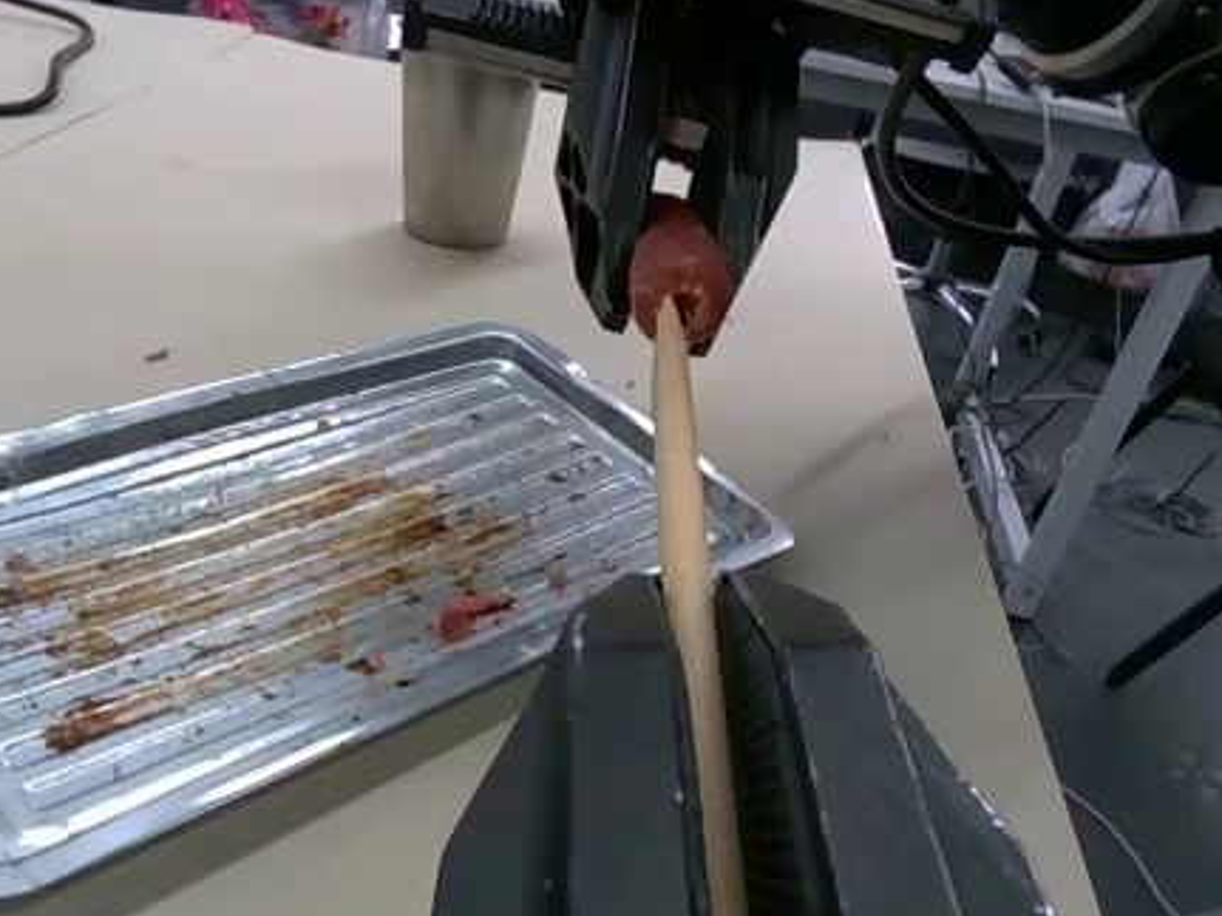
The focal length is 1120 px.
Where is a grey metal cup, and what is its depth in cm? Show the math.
Pixel: (463, 112)
Edges: (404, 150), (523, 150)
Apparent size = 523 - 404 = 119 px
Physical size ≈ 5.0 cm
Depth = focal length · physical size / apparent size = 1120 · 5.0 / 119 = 47.1 cm
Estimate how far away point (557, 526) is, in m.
0.319
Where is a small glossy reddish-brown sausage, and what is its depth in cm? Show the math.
Pixel: (679, 262)
Edges: (632, 257), (731, 290)
Apparent size = √((731 - 632)² + (290 - 257)²) = 104 px
Physical size ≈ 1.7 cm
Depth = focal length · physical size / apparent size = 1120 · 1.7 / 104 = 18.3 cm
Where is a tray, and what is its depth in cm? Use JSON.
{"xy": [80, 630], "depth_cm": 25.2}
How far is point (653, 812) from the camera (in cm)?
6.5
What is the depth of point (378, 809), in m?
0.231
